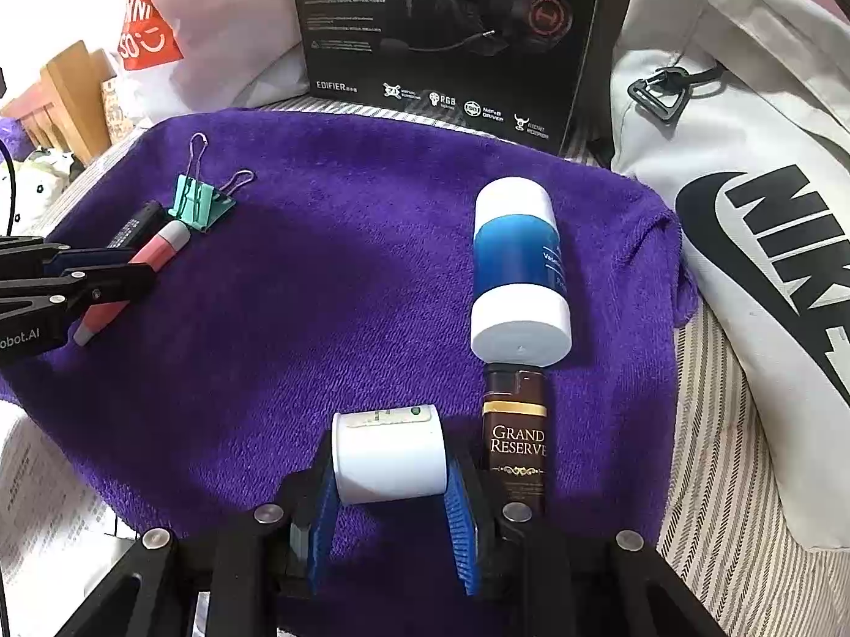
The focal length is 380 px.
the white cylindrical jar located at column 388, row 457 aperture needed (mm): 32
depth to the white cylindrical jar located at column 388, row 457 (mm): 101
